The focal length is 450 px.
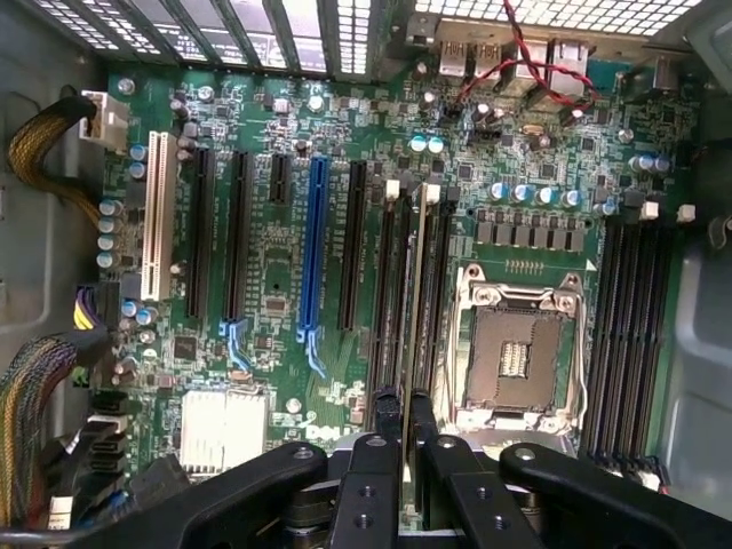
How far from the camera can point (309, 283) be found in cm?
23.9

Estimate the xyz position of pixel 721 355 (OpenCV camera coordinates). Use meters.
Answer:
(0.181, 0.038, 0.227)

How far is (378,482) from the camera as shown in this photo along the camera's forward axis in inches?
3.56

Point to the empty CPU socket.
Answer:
(511, 344)

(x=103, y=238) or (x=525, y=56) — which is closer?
(x=525, y=56)

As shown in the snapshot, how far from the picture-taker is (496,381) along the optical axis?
0.253 metres

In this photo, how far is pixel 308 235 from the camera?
23.7 centimetres

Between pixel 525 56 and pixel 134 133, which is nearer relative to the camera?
pixel 525 56

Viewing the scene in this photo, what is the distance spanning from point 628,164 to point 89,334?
282 mm

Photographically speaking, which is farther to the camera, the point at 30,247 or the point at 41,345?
the point at 30,247

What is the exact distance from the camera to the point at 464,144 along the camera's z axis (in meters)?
0.245

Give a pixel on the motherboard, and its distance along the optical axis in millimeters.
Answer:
(276,287), 247 millimeters

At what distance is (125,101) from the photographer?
0.237 metres

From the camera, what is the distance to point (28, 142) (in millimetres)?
171

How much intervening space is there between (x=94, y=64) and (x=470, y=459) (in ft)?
0.853

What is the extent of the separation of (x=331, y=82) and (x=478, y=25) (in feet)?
0.261

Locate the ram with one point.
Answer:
[414, 297]

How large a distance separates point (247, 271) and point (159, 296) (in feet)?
0.152

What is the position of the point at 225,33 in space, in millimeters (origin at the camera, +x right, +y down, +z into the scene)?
(-62, -110, 199)

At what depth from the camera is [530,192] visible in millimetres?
243
